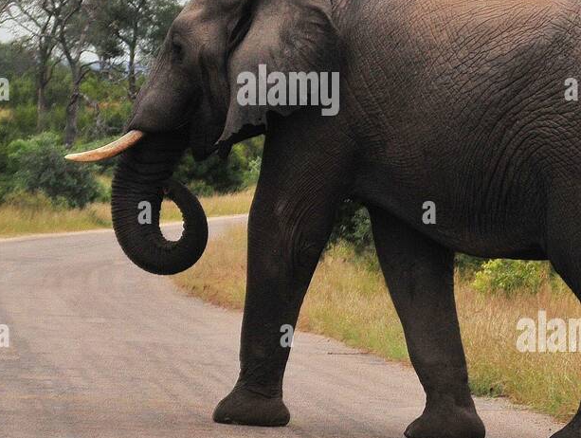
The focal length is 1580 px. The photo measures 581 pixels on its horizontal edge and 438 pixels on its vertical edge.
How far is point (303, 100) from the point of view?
10.4 metres

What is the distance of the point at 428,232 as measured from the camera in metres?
10.3

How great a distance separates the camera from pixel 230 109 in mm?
10647

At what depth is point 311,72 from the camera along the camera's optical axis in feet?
34.0

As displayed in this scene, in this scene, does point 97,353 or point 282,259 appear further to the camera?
point 97,353

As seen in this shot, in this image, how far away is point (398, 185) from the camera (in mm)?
10270

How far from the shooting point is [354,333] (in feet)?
58.0

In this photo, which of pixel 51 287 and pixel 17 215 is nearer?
pixel 51 287

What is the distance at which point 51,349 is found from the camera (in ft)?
52.2

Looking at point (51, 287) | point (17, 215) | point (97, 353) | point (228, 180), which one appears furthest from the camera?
point (228, 180)

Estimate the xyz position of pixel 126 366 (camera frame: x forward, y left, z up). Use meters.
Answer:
(14.57, 1.50, -1.35)

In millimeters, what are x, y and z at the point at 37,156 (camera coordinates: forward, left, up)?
(49111, 7873, 1930)

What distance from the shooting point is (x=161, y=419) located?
10868 mm

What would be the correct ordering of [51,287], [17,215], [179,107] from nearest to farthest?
1. [179,107]
2. [51,287]
3. [17,215]

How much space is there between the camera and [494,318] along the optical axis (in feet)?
54.1

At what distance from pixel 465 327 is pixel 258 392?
5366mm

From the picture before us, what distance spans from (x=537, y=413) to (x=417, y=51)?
348 cm

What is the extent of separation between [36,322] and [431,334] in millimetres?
9124

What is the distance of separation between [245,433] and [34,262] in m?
21.5

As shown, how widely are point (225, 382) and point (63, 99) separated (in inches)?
2565

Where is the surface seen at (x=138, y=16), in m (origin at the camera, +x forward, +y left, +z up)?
(68.80, 6.64, 8.85)

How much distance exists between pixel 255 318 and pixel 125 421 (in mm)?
1130

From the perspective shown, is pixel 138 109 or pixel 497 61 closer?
pixel 497 61
